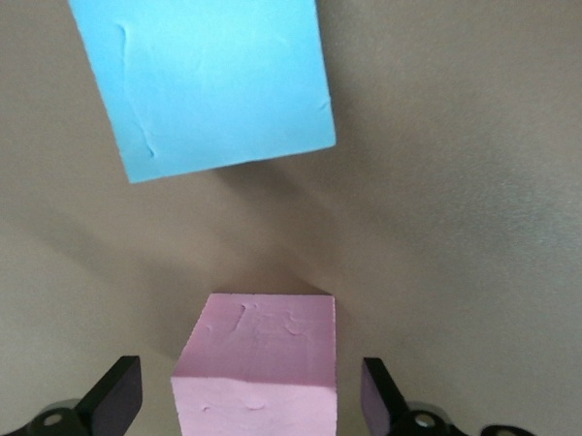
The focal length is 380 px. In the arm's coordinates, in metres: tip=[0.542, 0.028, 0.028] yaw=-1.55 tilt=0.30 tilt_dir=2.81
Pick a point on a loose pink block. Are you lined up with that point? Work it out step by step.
Loose pink block: at (262, 368)
Going straight down, the gripper lands at: (251, 378)
Offset right in the picture ≈ 0.007 m
Offset up in the picture ≈ 0.019 m
Picture right, in the arm's axes = (cos(yaw), sin(yaw)) = (cos(-1.55), sin(-1.55)) = (0.021, -1.000)
Picture up, in the arm's axes = (-sin(yaw), cos(yaw)) = (1.000, 0.021)
Move = offset right × picture right + offset up × picture up = 0.007 × (0.021, -1.000) + 0.019 × (1.000, 0.021) = (0.019, -0.007) m
Target = tip + move = (0.542, 0.028) + (0.019, -0.007) = (0.561, 0.021) m
Distance to move = √(0.019² + (-0.007)²) = 0.02025 m
Lined up (within 0.02 m)? 0.02025 ≥ 0.02, so no
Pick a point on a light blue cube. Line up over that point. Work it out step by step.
Light blue cube: at (212, 82)
Going straight down, the gripper lands at: (251, 378)
Offset right in the picture ≈ -0.001 m
Offset up in the picture ≈ 0.120 m
Picture right, in the arm's axes = (cos(yaw), sin(yaw)) = (cos(-1.55), sin(-1.55)) = (0.021, -1.000)
Picture up, in the arm's axes = (-sin(yaw), cos(yaw)) = (1.000, 0.021)
Move = offset right × picture right + offset up × picture up = -0.001 × (0.021, -1.000) + 0.120 × (1.000, 0.021) = (0.120, 0.004) m
Target = tip + move = (0.542, 0.028) + (0.120, 0.004) = (0.662, 0.032) m
Distance to move = √(0.120² + 0.004²) = 0.120 m
Already lined up (within 0.02 m)? 0.120 ≥ 0.02, so no
